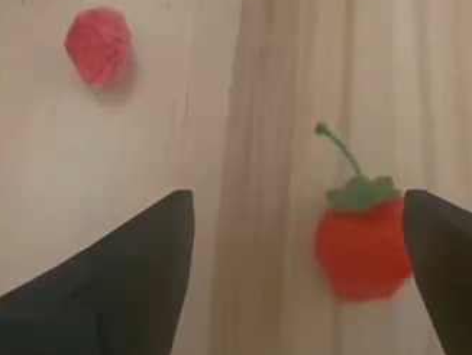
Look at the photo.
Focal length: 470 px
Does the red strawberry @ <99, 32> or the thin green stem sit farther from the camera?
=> The thin green stem.
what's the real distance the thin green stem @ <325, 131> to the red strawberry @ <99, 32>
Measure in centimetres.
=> ~10 cm.
